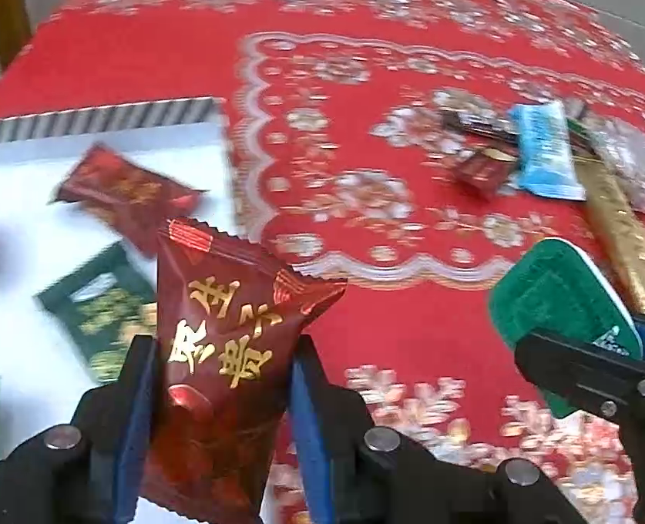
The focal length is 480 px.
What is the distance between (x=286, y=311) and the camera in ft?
0.370

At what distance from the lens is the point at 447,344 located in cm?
23.7

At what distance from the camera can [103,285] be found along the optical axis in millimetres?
207

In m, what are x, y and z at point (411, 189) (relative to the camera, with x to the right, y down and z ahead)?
(0.058, -0.046, 0.302)

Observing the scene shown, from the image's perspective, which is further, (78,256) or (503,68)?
(503,68)

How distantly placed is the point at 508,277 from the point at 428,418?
0.093 m

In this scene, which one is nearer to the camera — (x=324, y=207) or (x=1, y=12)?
(x=324, y=207)

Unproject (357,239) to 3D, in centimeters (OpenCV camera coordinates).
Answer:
(2.0, -1.3, 26.8)

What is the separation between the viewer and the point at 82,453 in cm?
7.0

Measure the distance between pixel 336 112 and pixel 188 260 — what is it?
25.5 centimetres

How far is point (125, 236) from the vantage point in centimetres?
23.3

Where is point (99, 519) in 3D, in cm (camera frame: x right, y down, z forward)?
(-3.3, 4.3, 6.2)

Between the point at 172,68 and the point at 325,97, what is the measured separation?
12.9 cm

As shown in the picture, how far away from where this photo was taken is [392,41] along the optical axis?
433 millimetres

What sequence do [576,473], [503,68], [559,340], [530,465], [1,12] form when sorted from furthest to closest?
[1,12]
[503,68]
[576,473]
[559,340]
[530,465]

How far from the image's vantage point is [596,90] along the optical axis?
0.460 metres

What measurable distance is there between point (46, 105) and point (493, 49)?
450 millimetres

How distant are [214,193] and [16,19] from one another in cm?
62.9

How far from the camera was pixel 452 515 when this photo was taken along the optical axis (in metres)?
0.072

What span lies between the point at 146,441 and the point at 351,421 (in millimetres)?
44

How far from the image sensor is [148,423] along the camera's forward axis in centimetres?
9.6

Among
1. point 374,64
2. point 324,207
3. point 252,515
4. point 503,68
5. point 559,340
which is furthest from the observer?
point 503,68

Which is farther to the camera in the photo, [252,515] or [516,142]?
[516,142]
